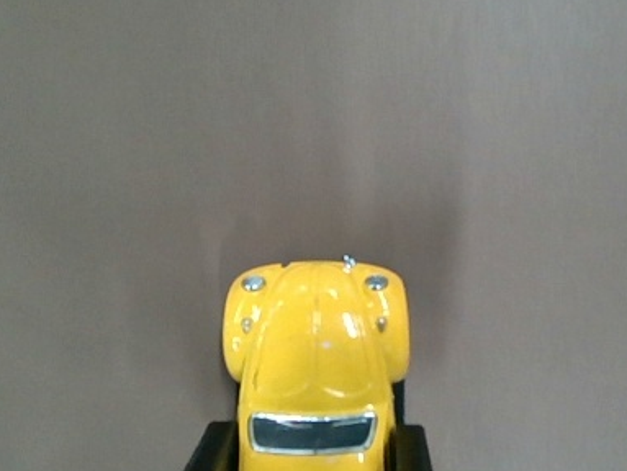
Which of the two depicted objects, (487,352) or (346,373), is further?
(487,352)

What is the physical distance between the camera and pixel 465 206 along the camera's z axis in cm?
17.1

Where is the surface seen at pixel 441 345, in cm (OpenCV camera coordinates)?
(3.6, 3.1, 17.4)

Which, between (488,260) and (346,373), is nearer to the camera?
(346,373)

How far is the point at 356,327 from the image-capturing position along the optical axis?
0.151 meters

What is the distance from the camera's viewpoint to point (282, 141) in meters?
0.174

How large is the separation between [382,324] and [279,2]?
91mm

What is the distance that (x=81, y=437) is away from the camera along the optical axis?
18.4cm

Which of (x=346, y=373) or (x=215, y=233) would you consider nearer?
(x=346, y=373)

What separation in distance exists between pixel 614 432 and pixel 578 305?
38 mm

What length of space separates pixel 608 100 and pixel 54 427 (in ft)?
0.588

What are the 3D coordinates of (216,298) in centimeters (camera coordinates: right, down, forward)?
(-2.6, 1.7, 17.8)

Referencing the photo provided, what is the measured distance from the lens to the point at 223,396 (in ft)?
0.590

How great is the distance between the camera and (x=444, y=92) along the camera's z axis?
6.69 inches

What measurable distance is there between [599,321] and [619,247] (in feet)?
0.070

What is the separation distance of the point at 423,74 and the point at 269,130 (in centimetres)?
4.5

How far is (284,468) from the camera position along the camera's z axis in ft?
0.473

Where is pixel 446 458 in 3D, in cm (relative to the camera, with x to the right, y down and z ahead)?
(3.8, 6.3, 17.6)

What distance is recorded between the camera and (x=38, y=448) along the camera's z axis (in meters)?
0.185

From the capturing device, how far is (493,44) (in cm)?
16.8

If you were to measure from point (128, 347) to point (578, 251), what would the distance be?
5.04 inches
